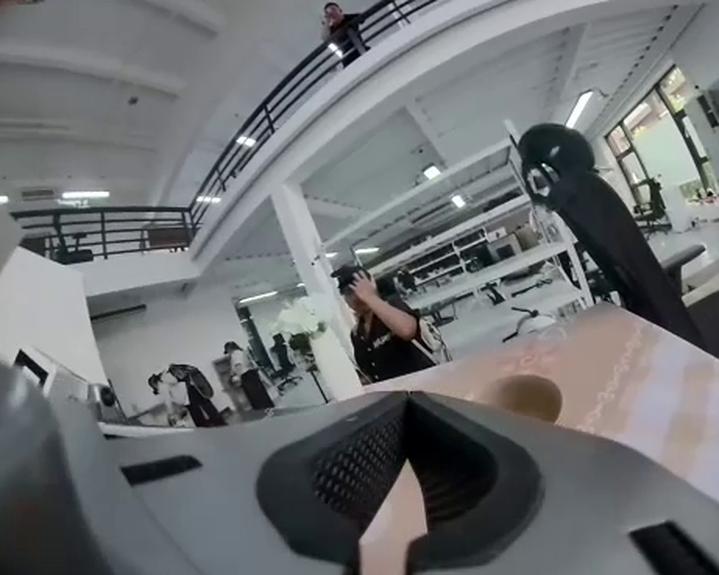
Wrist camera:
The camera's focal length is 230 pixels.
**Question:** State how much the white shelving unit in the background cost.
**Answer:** I can't tell the shelving unit's cost from a photo.

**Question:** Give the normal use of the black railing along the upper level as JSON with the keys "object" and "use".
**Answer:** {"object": "railing", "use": "keeping people from falling off the upper level"}

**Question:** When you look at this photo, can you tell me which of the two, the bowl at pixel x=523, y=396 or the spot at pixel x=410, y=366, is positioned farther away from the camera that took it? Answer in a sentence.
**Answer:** My answer is the spot at pixel x=410, y=366.

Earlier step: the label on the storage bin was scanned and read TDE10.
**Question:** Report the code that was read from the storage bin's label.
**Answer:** TDE10

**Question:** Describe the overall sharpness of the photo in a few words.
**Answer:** Somewhat soft and blurry

